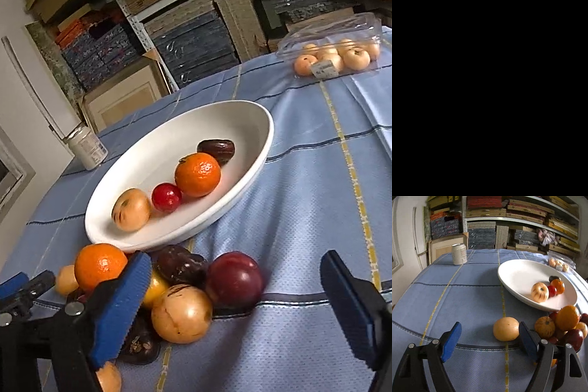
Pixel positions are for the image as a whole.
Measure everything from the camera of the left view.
* **the dark red plum @ (234, 279) grasp width (mm):** 39
